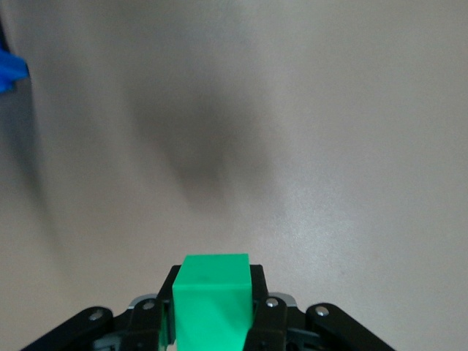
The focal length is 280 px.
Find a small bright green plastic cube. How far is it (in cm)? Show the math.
Position in the image: (212, 288)
Edge pixels: (174, 304), (252, 302)
Apparent size = sqrt((252 - 174)**2 + (304 - 302)**2) = 78 px
True size ~ 3.3 cm
Depth = focal length * true size / apparent size = 280 * 3.3 / 78 = 11.8 cm
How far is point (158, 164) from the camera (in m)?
0.279
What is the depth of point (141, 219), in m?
0.285
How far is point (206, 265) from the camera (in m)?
0.144
